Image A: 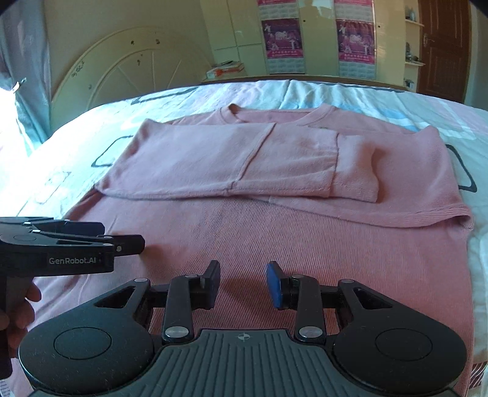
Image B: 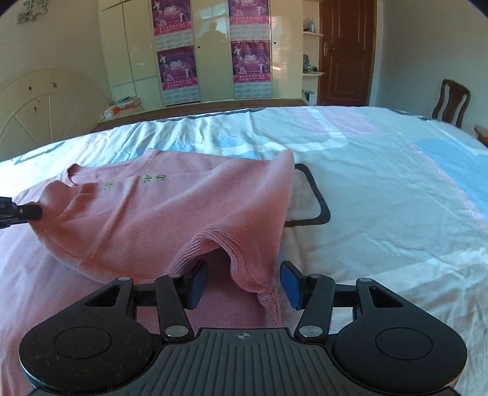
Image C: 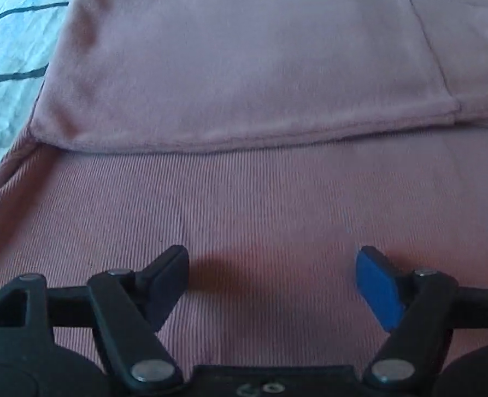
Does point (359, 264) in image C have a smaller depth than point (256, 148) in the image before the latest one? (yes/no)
yes
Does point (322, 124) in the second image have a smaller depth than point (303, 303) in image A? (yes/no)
no
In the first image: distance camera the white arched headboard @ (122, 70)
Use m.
1.104 metres
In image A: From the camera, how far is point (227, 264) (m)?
0.184 metres
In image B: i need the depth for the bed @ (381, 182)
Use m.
0.251 metres
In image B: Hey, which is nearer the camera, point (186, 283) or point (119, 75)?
point (186, 283)
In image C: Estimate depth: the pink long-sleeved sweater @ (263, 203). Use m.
0.185 metres
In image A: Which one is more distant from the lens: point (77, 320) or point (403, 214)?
point (403, 214)
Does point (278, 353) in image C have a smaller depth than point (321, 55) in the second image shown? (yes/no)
yes
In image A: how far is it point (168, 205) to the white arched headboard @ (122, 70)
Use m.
1.415 metres
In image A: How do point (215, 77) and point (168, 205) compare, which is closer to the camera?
point (168, 205)
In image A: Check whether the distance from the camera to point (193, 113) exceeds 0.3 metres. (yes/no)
yes
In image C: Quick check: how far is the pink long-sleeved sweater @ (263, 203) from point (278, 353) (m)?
0.069 metres
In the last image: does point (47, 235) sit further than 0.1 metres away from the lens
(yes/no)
yes
